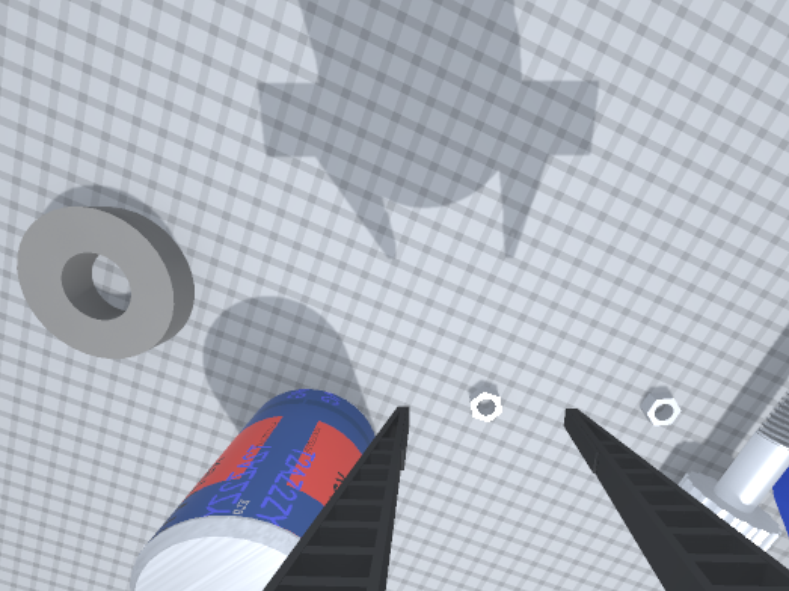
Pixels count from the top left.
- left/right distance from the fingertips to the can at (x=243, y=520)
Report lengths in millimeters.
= left by 78
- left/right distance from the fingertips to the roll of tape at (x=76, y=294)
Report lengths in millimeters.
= left by 192
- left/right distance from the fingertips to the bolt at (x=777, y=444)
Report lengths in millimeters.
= right by 154
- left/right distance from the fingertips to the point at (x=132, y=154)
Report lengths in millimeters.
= left by 159
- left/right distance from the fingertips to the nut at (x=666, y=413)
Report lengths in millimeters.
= right by 112
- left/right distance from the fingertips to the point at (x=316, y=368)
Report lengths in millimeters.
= left by 82
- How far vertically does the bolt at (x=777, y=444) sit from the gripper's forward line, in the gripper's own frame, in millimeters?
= down by 45
